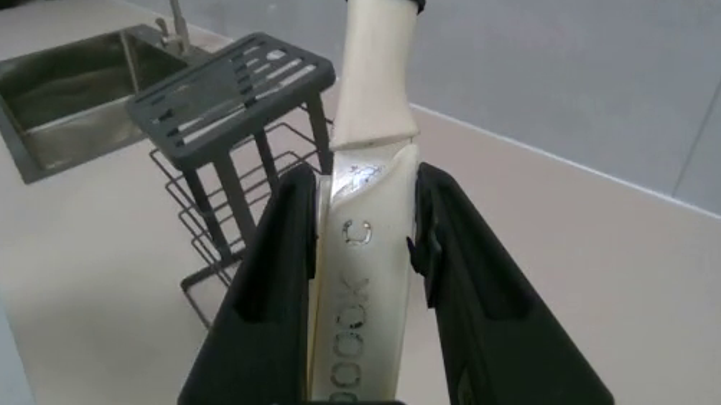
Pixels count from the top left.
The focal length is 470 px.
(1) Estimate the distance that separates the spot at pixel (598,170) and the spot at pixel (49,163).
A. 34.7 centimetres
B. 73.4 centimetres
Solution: B. 73.4 centimetres
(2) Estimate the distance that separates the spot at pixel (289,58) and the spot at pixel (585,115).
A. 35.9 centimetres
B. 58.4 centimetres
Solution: A. 35.9 centimetres
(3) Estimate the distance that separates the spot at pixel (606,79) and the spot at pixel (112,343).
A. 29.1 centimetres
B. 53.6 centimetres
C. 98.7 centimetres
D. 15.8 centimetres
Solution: B. 53.6 centimetres
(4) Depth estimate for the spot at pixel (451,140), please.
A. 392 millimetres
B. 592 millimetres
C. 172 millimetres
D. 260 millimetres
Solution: B. 592 millimetres
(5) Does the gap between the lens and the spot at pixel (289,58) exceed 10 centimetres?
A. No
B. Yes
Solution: B. Yes
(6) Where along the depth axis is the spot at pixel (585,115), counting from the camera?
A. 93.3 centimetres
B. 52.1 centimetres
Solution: B. 52.1 centimetres
